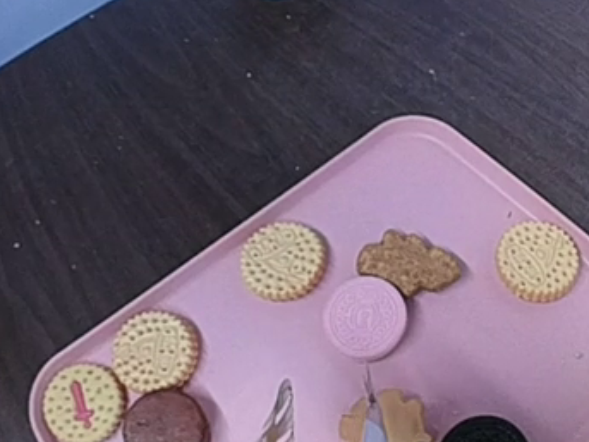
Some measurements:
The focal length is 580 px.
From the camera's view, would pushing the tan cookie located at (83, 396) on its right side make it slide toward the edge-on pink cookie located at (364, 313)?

no

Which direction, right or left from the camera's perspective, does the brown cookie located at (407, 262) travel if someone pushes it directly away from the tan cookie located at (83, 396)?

right

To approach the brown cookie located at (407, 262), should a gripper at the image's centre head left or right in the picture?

right

